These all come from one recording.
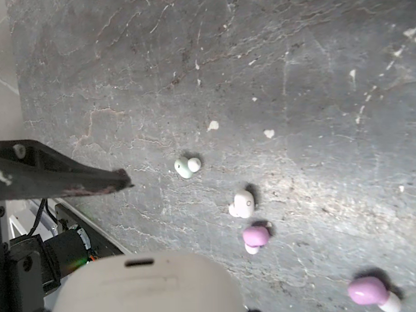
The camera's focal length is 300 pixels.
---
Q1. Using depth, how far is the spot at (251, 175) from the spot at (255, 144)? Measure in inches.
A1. roughly 1.0 inches

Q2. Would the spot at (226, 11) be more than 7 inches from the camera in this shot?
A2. yes

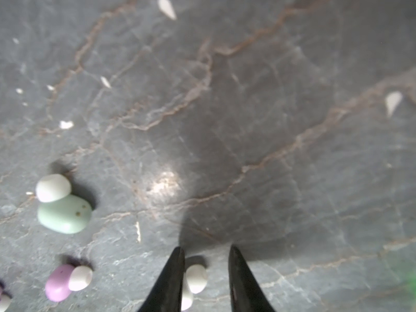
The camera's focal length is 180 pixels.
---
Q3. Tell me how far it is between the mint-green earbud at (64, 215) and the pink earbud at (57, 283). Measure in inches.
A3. roughly 2.2 inches

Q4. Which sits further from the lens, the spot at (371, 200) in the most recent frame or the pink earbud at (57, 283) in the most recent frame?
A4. the pink earbud at (57, 283) in the most recent frame

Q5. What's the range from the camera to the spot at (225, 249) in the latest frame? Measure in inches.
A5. roughly 3.7 inches

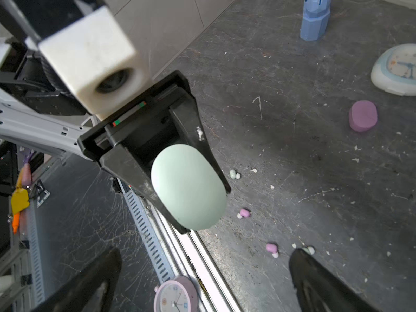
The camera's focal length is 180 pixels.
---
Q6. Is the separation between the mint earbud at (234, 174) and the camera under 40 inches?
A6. yes

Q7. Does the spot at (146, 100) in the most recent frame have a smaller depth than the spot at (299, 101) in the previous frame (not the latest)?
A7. no

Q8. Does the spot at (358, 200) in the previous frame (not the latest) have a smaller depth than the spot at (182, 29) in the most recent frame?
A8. yes

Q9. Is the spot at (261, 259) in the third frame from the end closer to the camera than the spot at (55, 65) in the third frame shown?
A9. no

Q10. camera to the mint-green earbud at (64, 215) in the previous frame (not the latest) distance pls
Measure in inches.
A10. roughly 3.1 inches

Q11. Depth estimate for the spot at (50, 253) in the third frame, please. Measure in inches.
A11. roughly 20.8 inches

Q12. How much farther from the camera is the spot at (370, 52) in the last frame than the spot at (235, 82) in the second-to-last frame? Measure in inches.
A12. 13.9 inches

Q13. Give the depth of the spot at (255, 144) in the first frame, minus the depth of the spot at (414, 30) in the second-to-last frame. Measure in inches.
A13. 8.0 inches

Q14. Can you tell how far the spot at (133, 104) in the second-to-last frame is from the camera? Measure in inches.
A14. roughly 2.7 inches

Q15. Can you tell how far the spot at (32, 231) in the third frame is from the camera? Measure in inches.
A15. roughly 23.0 inches

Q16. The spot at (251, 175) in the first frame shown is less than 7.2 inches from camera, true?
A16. no

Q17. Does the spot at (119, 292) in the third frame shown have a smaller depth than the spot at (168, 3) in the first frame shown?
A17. no

